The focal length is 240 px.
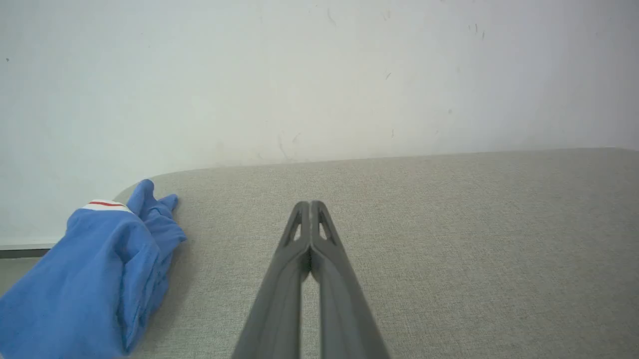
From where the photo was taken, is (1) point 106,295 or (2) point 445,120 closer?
(1) point 106,295

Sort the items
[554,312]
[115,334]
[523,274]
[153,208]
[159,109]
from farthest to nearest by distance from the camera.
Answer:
[159,109], [153,208], [523,274], [554,312], [115,334]

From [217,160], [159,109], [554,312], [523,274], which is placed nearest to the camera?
[554,312]

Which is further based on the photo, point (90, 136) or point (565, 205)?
point (90, 136)

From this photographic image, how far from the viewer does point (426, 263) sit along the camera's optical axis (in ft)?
0.822

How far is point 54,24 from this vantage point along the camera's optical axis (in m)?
0.408

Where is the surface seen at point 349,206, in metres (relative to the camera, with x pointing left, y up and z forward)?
(-0.040, -0.022, 0.329)

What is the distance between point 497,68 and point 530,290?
0.475m

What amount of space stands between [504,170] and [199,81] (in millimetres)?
586

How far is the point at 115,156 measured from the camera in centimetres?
57.6

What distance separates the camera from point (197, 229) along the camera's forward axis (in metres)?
0.314

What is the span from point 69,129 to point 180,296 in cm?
57.5

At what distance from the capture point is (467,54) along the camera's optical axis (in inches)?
18.76

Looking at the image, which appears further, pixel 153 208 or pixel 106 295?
pixel 153 208

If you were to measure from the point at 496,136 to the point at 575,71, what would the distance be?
20.0 centimetres

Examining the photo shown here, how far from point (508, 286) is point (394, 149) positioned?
41.8cm

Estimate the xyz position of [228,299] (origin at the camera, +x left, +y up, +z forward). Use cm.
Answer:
(8.7, -10.4, 23.2)

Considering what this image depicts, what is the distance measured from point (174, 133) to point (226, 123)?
12.3 cm

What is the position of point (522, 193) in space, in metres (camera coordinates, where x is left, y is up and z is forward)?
(-0.288, -0.004, 0.338)

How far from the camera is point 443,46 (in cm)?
46.7

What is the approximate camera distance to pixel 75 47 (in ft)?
1.425

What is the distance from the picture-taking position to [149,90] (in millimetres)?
492

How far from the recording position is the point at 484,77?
0.502m
